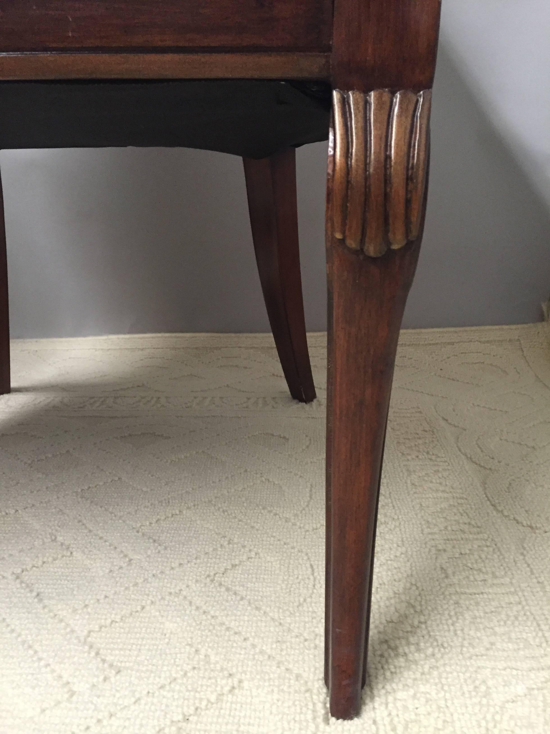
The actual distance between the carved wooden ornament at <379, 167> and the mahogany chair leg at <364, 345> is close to 10.2cm.
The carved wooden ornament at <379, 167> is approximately 5.0cm in width.
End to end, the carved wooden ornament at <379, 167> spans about 8.9cm.
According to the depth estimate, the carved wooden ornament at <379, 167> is 44.8cm from the camera.
